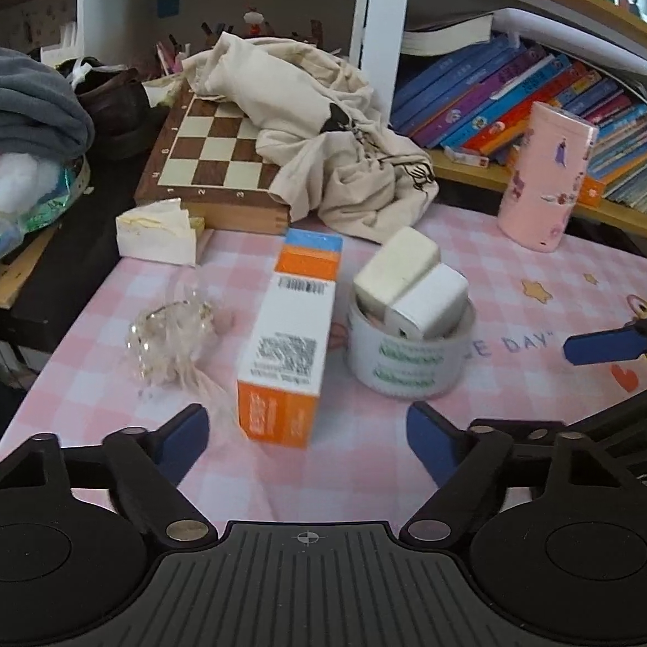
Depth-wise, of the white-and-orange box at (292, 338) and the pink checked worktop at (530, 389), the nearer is the white-and-orange box.
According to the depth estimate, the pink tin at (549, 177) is 15.0 inches from the camera.
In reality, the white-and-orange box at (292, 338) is 1.6 inches wide.
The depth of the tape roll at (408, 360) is 9.2 inches.
